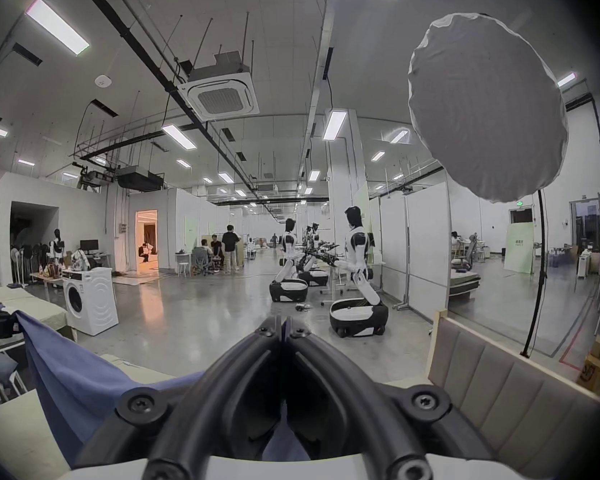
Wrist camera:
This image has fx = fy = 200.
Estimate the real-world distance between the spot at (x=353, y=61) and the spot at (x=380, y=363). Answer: 5.72 m
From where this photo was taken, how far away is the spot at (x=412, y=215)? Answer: 2.86 m
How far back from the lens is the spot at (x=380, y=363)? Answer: 1.70 m
